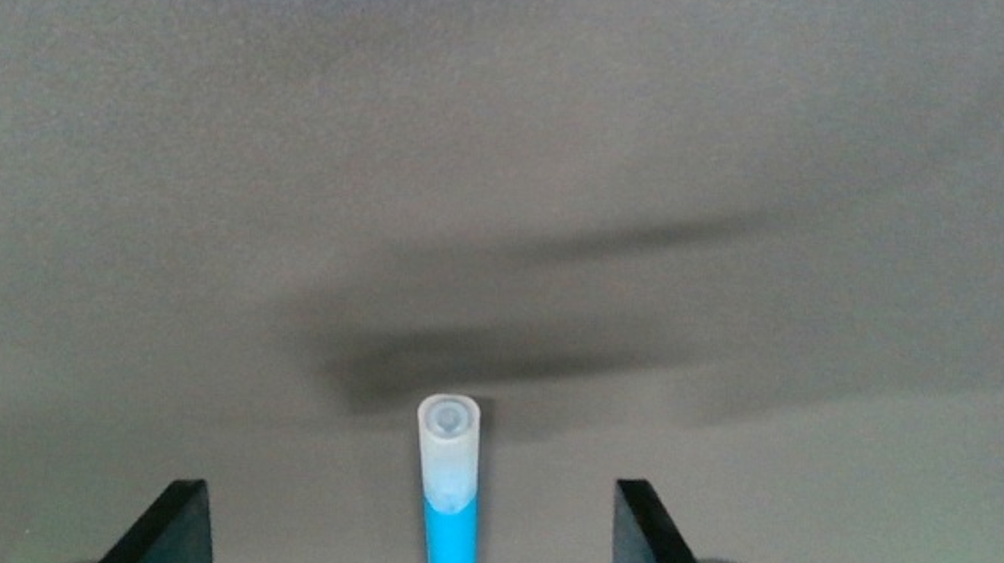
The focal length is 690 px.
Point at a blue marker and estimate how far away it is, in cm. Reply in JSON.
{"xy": [448, 417], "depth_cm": 16.9}
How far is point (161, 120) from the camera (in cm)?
12.4
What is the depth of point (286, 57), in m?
0.115
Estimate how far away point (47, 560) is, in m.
0.249
